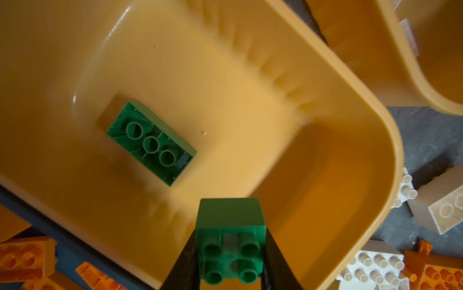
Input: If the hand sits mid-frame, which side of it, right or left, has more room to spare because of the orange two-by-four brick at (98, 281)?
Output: Right.
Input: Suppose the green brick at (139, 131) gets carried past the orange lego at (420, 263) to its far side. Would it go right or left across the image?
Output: Right.
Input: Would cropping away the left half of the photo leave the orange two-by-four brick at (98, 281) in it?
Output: No.
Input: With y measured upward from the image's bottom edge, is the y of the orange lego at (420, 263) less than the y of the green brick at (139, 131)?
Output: Yes.
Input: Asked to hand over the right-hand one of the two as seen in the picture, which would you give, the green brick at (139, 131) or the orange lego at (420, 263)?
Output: The orange lego.
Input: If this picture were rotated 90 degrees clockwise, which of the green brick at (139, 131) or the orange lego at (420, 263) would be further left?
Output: The orange lego.
